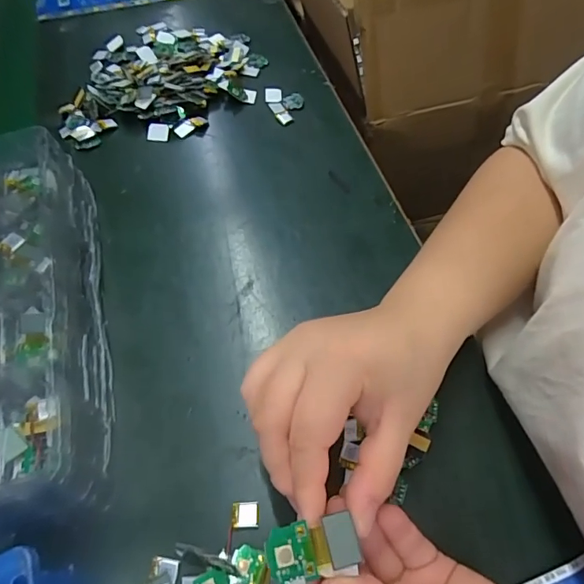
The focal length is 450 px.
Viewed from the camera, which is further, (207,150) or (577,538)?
(207,150)

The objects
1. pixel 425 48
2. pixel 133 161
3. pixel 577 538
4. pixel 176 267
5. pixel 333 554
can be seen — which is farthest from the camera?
pixel 425 48

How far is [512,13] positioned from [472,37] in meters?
0.054

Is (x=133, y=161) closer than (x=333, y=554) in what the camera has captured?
No

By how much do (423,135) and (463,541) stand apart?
0.471 metres

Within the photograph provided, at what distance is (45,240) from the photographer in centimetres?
36.0

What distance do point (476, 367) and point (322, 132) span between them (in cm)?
30.3

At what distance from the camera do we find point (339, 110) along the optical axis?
0.518 meters

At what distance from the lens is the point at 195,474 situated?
300 mm

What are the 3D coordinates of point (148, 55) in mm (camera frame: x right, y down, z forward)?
(-178, -295, 566)

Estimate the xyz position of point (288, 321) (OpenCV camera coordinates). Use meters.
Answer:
(-0.002, 0.024, 0.369)

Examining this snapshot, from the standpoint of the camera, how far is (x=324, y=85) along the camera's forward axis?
1.785 ft

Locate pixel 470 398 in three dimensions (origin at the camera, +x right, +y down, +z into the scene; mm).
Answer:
(132, 78, 326)

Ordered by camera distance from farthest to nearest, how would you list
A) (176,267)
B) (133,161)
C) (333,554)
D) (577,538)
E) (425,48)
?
(425,48) > (133,161) > (176,267) > (577,538) > (333,554)

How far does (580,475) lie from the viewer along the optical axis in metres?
0.215

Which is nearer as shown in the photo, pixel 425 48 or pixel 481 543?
pixel 481 543

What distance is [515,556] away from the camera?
26.7 cm

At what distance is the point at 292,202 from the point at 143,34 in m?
0.361

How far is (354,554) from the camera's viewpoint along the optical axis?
0.622 ft

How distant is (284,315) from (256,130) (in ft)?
0.783

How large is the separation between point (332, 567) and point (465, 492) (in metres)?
0.150

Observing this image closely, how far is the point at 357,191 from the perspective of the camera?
437 millimetres

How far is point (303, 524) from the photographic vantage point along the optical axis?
194 mm
